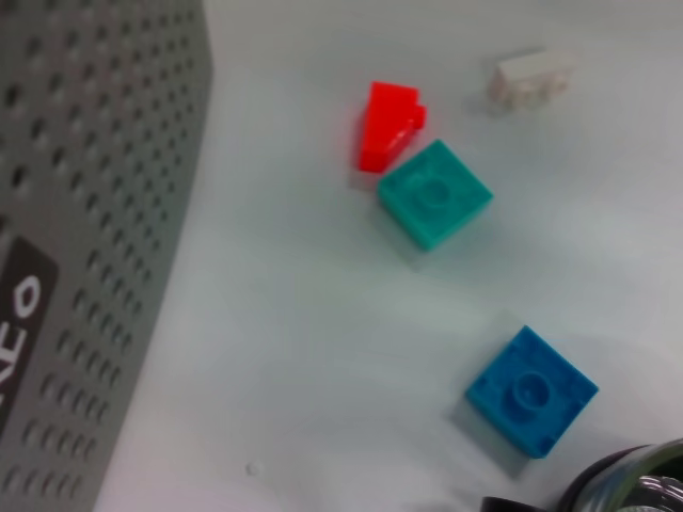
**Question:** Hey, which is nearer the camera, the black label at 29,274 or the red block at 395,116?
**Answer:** the black label

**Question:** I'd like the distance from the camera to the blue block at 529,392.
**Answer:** around 0.221m

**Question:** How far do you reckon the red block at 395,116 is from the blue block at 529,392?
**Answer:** around 0.114m

